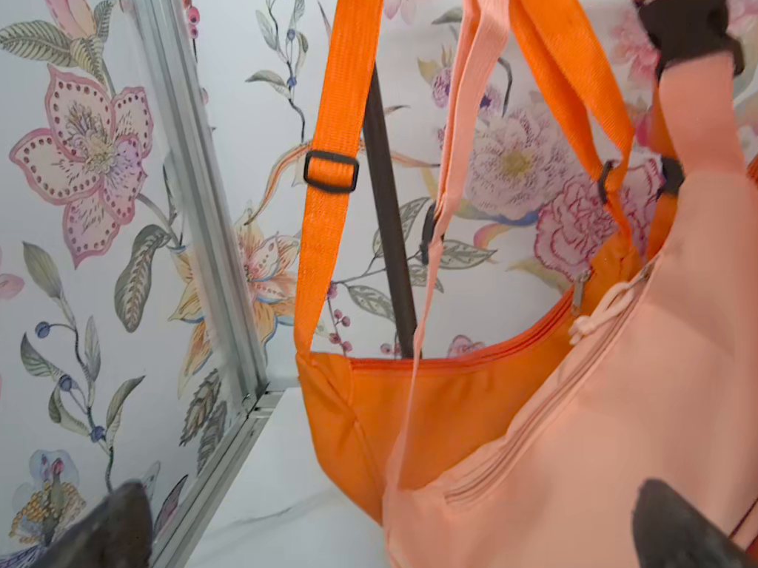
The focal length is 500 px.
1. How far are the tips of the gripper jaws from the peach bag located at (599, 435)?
The straight-line distance between the gripper tips and the peach bag located at (599, 435) is 23.2 cm.
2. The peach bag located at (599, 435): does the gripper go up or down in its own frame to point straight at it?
In the gripper's frame, the vertical direction toward the peach bag located at (599, 435) is down.
